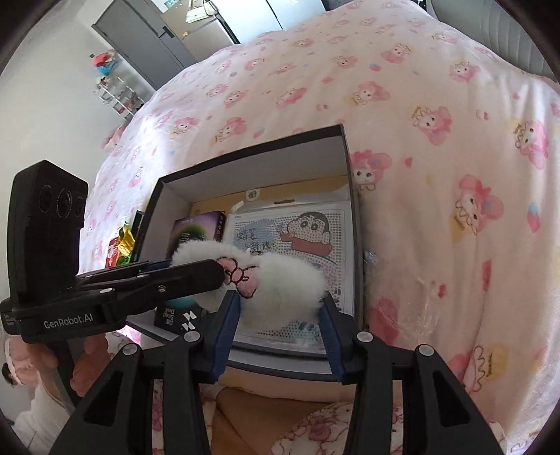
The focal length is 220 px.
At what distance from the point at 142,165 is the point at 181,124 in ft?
0.634

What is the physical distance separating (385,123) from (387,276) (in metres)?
0.246

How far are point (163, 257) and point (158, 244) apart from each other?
0.079 ft

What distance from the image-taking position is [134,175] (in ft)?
1.934

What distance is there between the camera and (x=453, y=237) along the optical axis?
187 millimetres

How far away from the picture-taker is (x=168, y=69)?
1789 mm

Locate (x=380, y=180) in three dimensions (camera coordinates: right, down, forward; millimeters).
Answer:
(139, -79, 258)

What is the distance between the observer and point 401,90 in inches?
11.03

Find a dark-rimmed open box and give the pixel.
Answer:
(345, 158)

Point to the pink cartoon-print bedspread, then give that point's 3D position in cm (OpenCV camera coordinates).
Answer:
(403, 116), at (20.8, -20.3, 26.9)

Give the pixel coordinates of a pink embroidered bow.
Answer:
[242, 277]

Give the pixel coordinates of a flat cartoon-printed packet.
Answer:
(301, 259)

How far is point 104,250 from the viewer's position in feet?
1.651

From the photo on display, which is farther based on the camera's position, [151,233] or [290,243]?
[151,233]

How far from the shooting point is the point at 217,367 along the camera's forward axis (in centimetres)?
6.7

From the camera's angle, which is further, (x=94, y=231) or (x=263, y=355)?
(x=94, y=231)

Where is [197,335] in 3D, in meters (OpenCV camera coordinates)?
(-0.031, 0.038, 0.074)

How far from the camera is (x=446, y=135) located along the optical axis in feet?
0.715

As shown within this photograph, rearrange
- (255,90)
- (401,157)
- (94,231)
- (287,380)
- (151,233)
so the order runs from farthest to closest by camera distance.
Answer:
(94,231) > (255,90) > (151,233) > (401,157) > (287,380)

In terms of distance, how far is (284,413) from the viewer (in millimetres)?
191

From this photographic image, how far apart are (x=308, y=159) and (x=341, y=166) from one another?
0.045 metres
